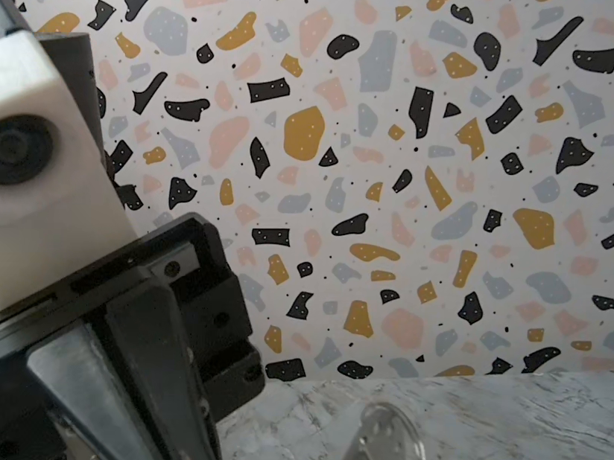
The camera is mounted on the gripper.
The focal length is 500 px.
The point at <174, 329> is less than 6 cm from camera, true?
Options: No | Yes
No
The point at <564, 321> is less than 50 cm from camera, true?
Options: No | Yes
No
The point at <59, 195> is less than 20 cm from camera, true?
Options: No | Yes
Yes
